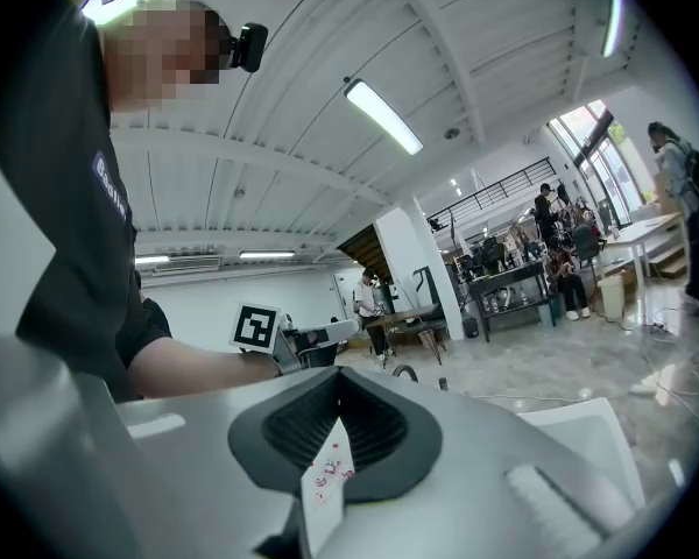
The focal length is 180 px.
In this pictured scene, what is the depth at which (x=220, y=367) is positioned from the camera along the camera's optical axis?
7.99 inches

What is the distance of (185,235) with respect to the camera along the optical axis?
2119mm

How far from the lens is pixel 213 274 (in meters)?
3.37

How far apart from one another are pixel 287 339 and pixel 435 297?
3.43 m

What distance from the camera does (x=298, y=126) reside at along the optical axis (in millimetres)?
1409

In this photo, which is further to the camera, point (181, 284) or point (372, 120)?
point (181, 284)

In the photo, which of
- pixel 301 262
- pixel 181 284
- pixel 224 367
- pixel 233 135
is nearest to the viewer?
pixel 224 367

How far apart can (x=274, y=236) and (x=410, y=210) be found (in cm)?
266.9

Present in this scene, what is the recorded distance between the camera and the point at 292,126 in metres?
1.38

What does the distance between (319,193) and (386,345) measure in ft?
9.84

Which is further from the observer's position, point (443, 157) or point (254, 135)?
point (443, 157)

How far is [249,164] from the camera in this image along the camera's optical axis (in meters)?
1.65

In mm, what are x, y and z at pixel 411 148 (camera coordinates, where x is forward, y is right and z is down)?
(1730, 744, -1546)

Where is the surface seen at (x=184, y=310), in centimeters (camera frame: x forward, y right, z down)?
(296.4, -363.8, 68.8)

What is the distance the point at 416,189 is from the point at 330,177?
5.361 ft

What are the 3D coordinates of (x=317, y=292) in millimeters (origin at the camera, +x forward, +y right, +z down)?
(5215, -968, 405)

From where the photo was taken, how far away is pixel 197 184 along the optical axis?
1531 mm

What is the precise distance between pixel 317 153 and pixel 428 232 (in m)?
2.16

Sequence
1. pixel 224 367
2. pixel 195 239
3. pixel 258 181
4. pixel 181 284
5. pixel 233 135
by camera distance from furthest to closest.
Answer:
pixel 181 284, pixel 195 239, pixel 258 181, pixel 233 135, pixel 224 367

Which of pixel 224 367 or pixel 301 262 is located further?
pixel 301 262

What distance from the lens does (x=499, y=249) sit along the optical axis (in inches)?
107.80

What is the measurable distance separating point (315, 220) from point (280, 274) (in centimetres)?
199.5

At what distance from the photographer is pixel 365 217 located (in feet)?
12.08
